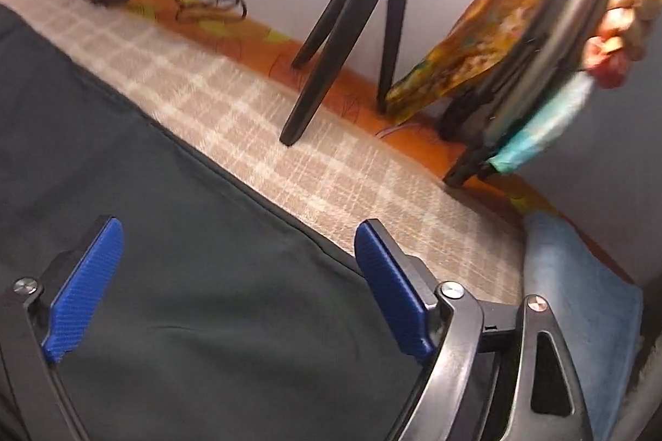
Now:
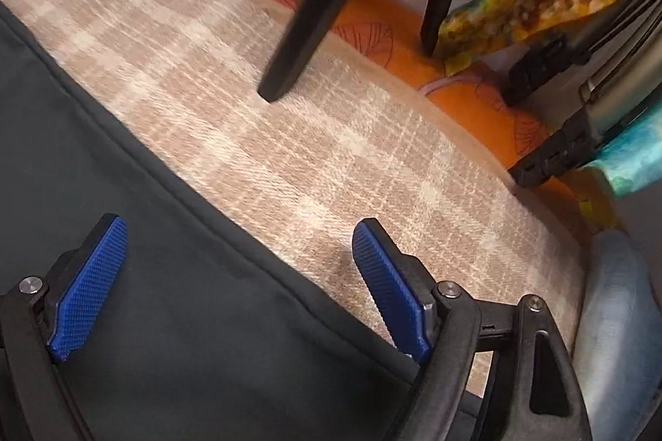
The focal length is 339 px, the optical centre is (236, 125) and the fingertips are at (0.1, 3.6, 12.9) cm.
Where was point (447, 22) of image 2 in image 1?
[391, 91]
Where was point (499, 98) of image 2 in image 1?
[436, 135]
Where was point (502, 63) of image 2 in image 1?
[437, 111]
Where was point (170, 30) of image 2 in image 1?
[225, 105]
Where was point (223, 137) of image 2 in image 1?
[264, 165]
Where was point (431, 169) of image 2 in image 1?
[385, 179]
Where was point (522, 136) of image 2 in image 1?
[454, 158]
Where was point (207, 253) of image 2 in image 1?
[267, 222]
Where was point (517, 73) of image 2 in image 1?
[446, 116]
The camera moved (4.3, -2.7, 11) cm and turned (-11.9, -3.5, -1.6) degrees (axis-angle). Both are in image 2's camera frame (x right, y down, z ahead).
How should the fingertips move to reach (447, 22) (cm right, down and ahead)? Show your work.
Match in image 1: (391, 91)
Lens distortion: too large to triangulate
Estimated depth: about 15.8 cm
Right of the camera: about 12.0 cm
Down from the camera: about -5.8 cm
From the fingertips = (right, down, depth) - fingertips = (12.0, -5.8, 15.8) - (0.1, 3.6, 12.9) = (11.9, -9.4, 2.9) cm
Is that point where the fingertips would close? no
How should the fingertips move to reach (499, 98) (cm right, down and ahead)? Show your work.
Match in image 1: (436, 135)
Lens distortion: too large to triangulate
Estimated depth: about 17.9 cm
Right of the camera: about 18.0 cm
Down from the camera: about -1.8 cm
From the fingertips = (right, down, depth) - fingertips = (18.0, -1.8, 17.9) - (0.1, 3.6, 12.9) = (17.9, -5.4, 5.0) cm
Is that point where the fingertips would close? no
